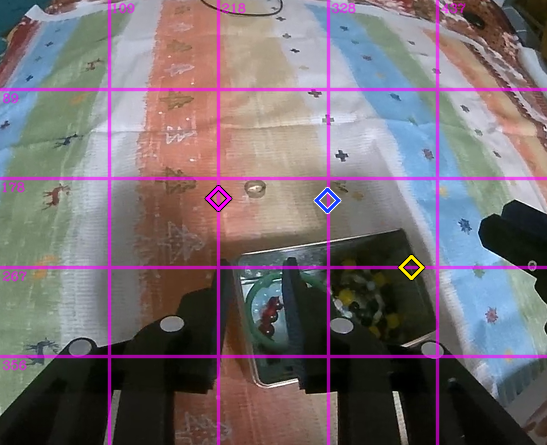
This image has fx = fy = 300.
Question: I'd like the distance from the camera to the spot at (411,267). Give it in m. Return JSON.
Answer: {"value_m": 0.23}

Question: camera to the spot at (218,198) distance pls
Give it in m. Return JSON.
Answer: {"value_m": 0.29}

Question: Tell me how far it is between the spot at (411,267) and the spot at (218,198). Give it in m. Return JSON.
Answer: {"value_m": 0.19}

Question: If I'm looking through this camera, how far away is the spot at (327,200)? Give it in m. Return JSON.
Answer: {"value_m": 0.32}

